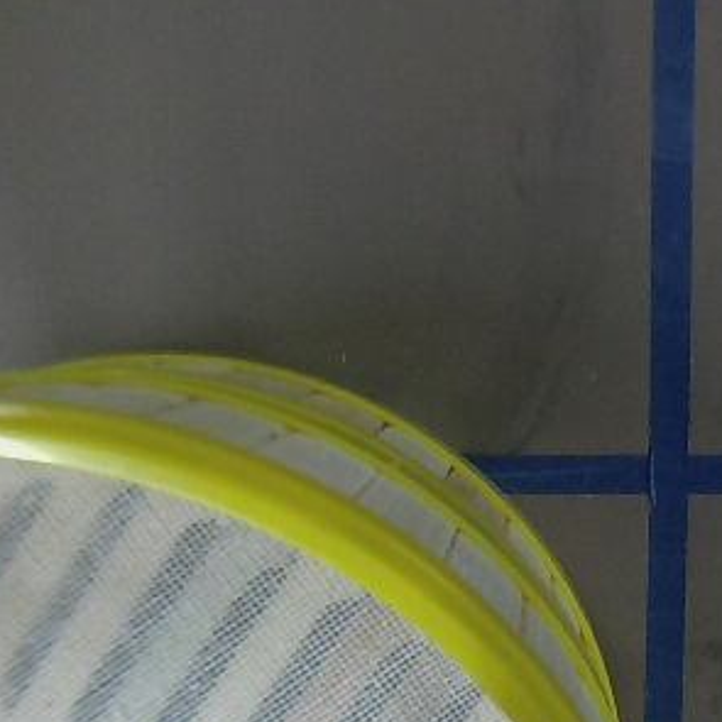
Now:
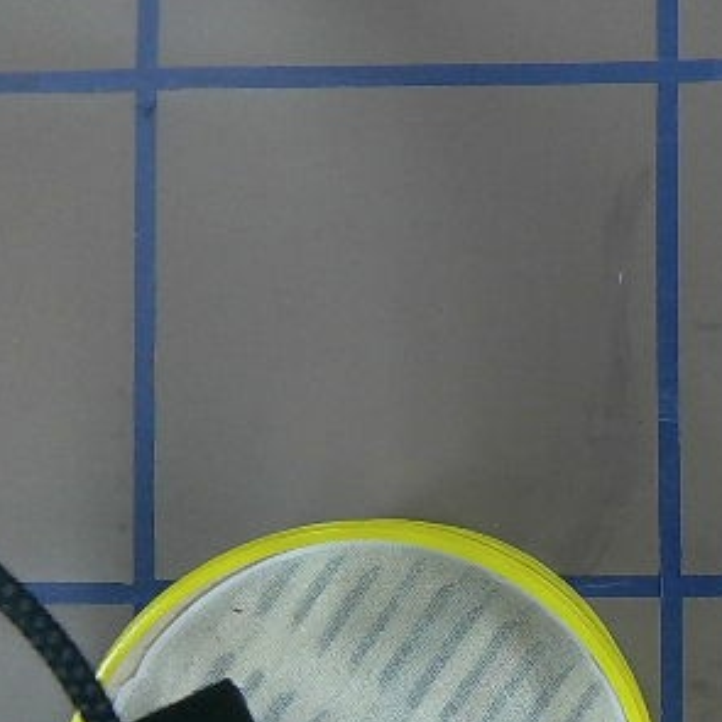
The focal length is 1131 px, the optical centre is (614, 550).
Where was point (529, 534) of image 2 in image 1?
[409, 377]
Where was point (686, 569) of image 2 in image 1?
[697, 444]
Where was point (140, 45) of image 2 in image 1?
out of view
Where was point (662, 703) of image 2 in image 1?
[647, 684]
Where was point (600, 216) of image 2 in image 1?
out of view
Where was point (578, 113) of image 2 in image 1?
out of view
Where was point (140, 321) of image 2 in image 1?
out of view
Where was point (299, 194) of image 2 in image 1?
out of view
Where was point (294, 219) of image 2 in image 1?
out of view
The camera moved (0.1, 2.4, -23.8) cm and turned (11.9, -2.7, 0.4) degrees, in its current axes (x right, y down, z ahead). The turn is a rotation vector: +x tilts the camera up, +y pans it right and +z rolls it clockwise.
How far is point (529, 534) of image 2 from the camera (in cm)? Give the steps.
Match in image 1: (409, 377)
Lens distortion: small
Without the rotation = (409, 377) rotated by (-11.9, 2.7, -0.4) degrees = (465, 615)
Shift in y = 615 − 534 = 81 px
Pixels from centre = 615 − 550 = 65 px
Depth = (focal length × move down − pixels from centre × move ahead) / shift = (1131 × 2.4 − 65 × (-23.8)) / 81 = (2714.4 − (-1547)) / 81 = 4261.4 / 81 = 52.6 cm
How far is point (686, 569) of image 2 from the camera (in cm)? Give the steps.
Match in image 1: (697, 444)
Lens distortion: small
Without the rotation = (697, 444) rotated by (-11.9, 2.7, -0.4) degrees = (751, 679)
Shift in y = 679 − 569 = 110 px
Pixels from centre = 679 − 550 = 129 px
Depth = (focal length × move down − pixels from centre × move ahead) / shift = (1131 × 2.4 − 129 × (-23.8)) / 110 = (2714.4 − (-3070.2)) / 110 = 5784.6 / 110 = 52.6 cm
